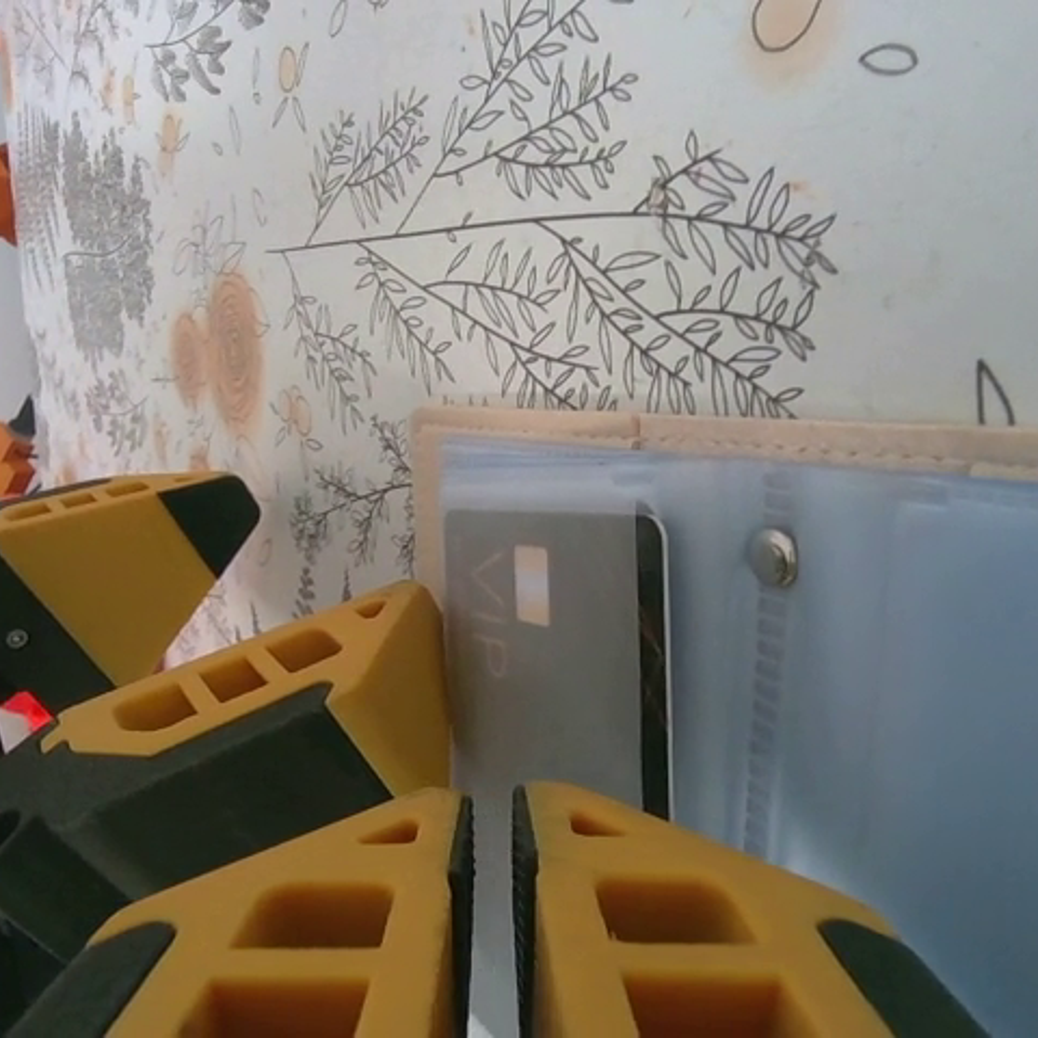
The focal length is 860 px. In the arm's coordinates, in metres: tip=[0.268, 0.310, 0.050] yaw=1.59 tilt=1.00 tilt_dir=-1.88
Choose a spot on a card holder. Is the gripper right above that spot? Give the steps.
Card holder: at (926, 703)
Spot straight below the gripper: (707, 748)
Offset right in the image ≈ 0.027 m
Offset up in the image ≈ 0.015 m
Image right, in the arm's axes = (cos(yaw), sin(yaw)) = (cos(1.59), sin(1.59)) = (-0.019, 1.000)
Image up, in the arm's axes = (-sin(yaw), cos(yaw)) = (-1.000, -0.019)
Move = offset right × image right + offset up × image up = 0.027 × (-0.019, 1.000) + 0.015 × (-1.000, -0.019) = (-0.016, 0.027) m
Goal = tip + move = (0.268, 0.310) + (-0.016, 0.027) = (0.252, 0.337) m
Distance to move = √((-0.016)² + 0.027²) = 0.031 m
Lined up (within 0.02 m)? 0.031 ≥ 0.02, so no
